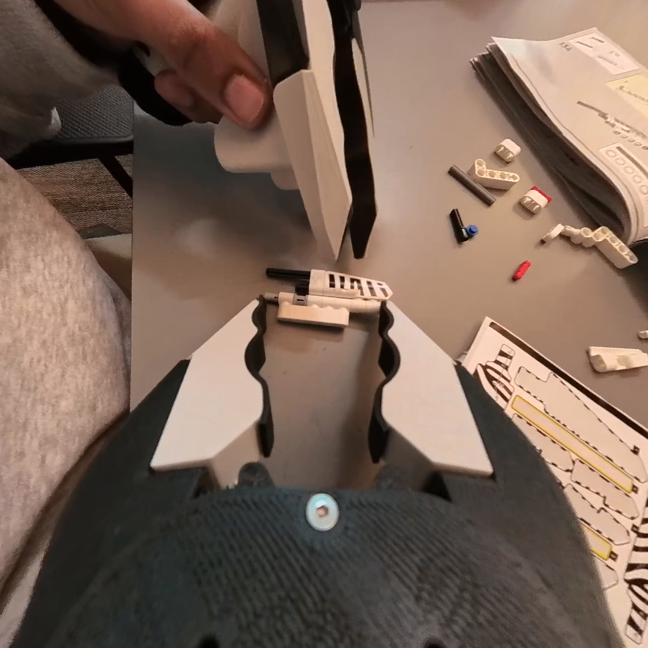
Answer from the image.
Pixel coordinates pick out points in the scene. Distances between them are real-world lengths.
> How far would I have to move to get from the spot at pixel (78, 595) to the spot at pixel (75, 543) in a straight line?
About 0.9 centimetres
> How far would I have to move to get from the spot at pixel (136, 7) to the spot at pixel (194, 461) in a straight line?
About 15.6 centimetres
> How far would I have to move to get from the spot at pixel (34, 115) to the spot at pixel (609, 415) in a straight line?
About 37.7 centimetres
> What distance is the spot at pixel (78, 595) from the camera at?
About 4.3 centimetres
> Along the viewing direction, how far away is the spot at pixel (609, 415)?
About 15.4 centimetres
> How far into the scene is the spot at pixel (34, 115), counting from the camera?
About 16.1 centimetres
